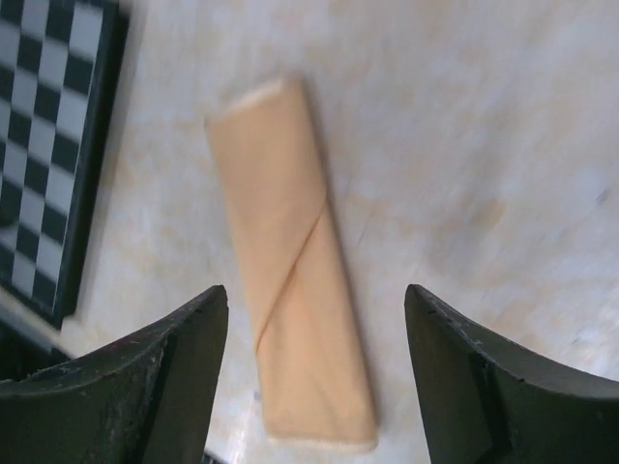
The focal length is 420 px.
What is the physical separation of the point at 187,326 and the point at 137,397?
2.8 cm

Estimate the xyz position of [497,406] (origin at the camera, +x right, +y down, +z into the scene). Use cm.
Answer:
(3.2, 3.0, 7.0)

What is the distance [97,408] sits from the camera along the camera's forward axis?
63 millimetres

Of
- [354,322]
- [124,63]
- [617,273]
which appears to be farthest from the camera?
[124,63]

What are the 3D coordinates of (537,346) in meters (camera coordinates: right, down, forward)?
(0.135, 0.068, 0.240)

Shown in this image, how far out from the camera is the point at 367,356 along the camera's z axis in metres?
0.293

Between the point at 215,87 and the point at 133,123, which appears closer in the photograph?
the point at 215,87

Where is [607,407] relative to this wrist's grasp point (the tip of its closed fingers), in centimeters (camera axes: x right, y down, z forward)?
(2.9, -0.3, -10.6)

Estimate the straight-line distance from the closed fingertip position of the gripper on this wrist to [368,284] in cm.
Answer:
14.4

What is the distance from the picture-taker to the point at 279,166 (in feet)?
0.927

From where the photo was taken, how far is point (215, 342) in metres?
0.130

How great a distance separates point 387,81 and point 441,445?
8.75 inches

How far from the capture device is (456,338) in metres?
0.093

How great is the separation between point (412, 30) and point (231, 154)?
143 mm

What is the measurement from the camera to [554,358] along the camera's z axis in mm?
237

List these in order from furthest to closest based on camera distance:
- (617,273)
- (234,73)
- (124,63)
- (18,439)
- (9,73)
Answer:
(9,73) → (124,63) → (234,73) → (617,273) → (18,439)

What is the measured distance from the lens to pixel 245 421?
1.151 ft

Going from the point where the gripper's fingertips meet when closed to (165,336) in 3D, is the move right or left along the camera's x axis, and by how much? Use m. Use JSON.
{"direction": "left", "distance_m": 0.035}

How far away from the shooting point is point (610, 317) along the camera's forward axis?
0.726 ft

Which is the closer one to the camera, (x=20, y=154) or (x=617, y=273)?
(x=617, y=273)

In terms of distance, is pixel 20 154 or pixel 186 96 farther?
pixel 20 154

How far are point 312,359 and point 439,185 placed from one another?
0.486 feet

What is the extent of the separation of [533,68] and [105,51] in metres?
0.324

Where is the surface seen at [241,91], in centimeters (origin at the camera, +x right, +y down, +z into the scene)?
(-5.1, -10.6, 31.8)

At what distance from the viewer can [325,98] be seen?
28.7cm

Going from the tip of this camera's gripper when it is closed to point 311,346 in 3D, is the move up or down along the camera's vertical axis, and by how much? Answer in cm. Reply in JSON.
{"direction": "down", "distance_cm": 6.0}

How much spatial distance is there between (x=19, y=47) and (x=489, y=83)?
420 millimetres
